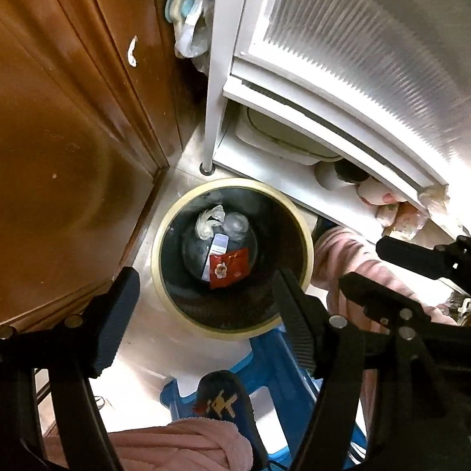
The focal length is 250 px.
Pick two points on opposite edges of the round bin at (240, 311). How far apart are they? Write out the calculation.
Physical size ≈ 23.4 cm
Edge pixels: (181, 322), (280, 192)
Size in the image = √((280 - 181)² + (322 - 192)²) = 163 px
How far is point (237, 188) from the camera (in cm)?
39.8
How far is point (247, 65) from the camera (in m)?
0.182
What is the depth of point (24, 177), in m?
0.121
